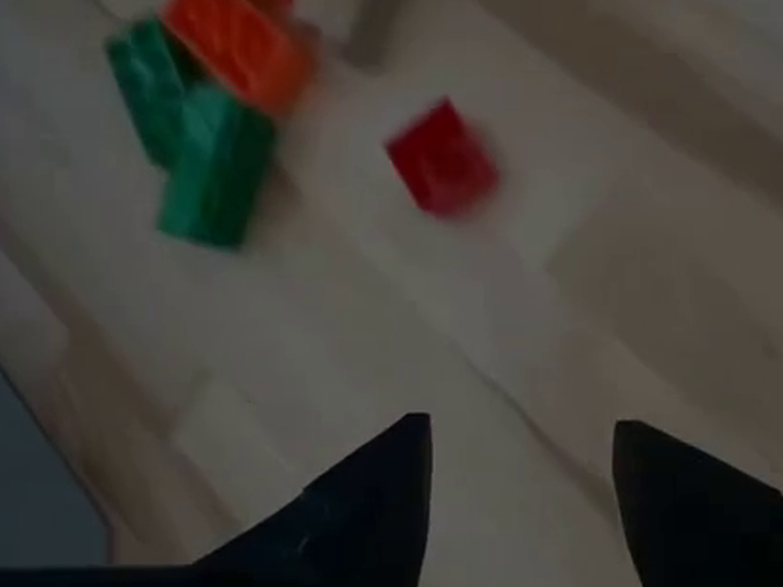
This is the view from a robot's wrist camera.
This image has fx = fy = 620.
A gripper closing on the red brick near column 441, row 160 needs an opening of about 3.5 cm.
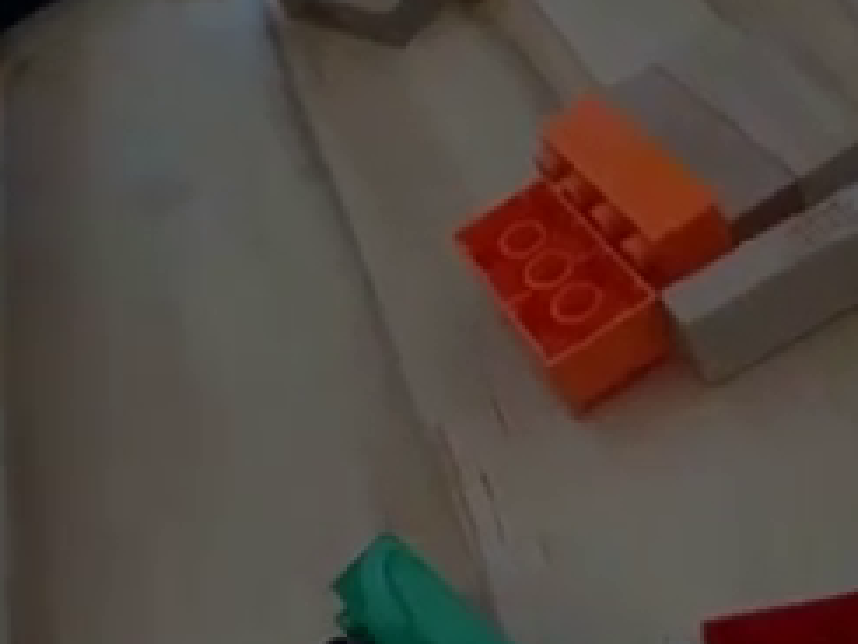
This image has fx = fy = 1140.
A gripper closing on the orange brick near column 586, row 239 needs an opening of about 3.1 cm.
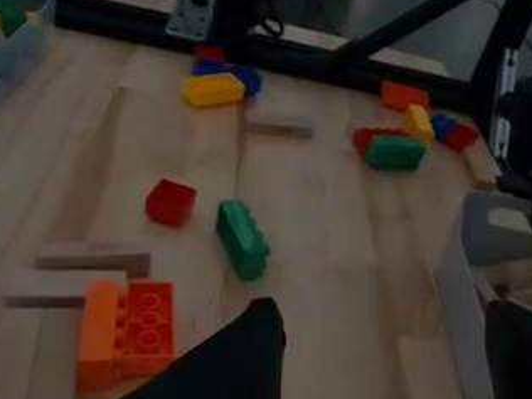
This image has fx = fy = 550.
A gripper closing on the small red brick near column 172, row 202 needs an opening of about 3.9 cm.
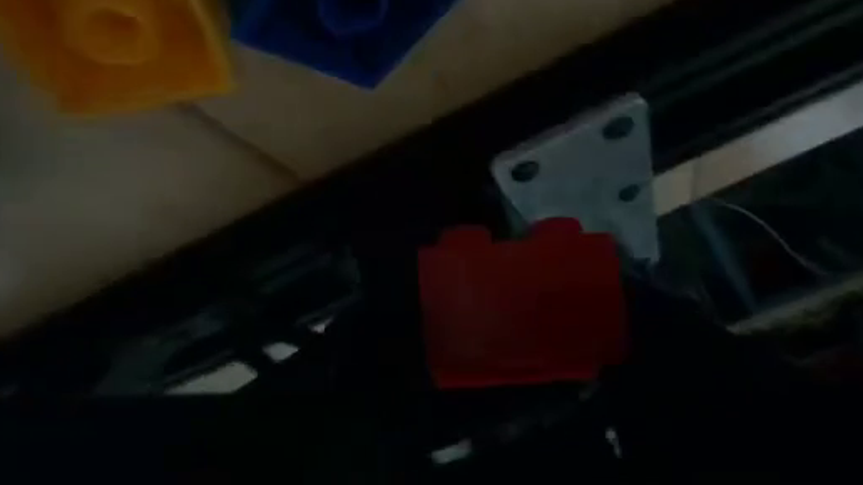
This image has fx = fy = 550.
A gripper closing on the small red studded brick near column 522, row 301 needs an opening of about 2.2 cm.
